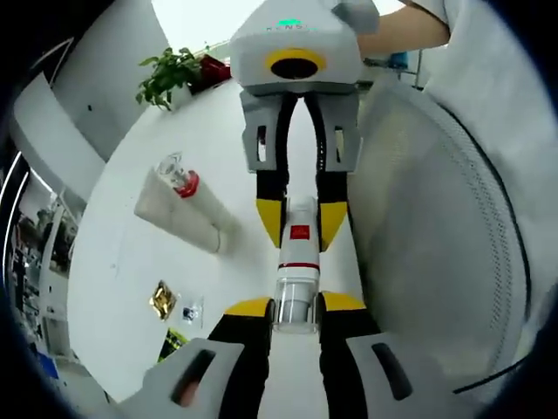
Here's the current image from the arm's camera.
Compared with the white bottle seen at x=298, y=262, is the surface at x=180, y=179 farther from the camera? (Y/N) Y
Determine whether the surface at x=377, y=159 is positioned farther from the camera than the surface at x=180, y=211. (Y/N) Y
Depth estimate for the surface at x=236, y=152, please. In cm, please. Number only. 42.8
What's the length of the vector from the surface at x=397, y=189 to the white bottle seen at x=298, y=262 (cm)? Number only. 19.5
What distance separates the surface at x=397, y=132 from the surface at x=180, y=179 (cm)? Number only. 30.1
